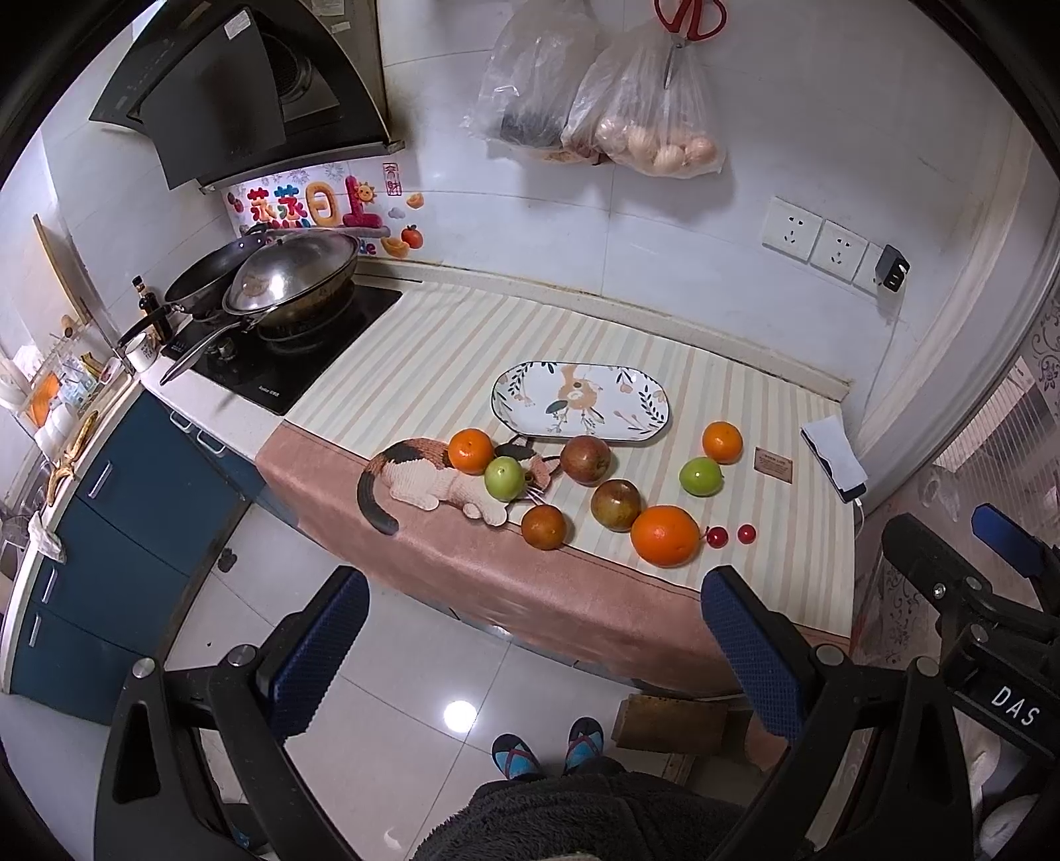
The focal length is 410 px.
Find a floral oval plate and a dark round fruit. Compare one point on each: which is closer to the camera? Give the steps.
Floral oval plate: pixel (542, 399), depth ≈ 65.4 cm
Dark round fruit: pixel (616, 501), depth ≈ 49.0 cm
Compare the depths: 49.0 < 65.4
Answer: dark round fruit
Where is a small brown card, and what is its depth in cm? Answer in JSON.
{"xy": [767, 461], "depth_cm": 58.8}
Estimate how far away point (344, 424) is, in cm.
63.3
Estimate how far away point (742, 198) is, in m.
0.495
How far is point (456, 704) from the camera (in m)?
1.020
